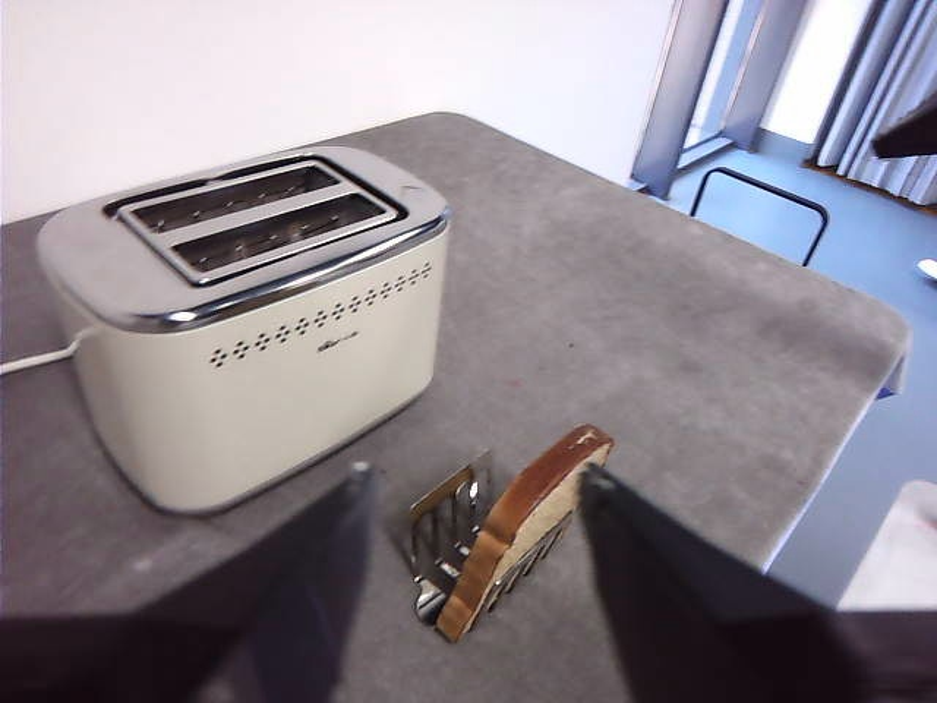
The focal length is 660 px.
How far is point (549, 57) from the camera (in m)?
1.26
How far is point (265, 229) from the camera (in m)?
0.44
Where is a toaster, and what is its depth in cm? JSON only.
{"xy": [249, 344], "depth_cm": 38.6}
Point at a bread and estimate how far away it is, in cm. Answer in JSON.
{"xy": [526, 513], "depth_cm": 33.9}
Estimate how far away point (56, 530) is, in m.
0.44
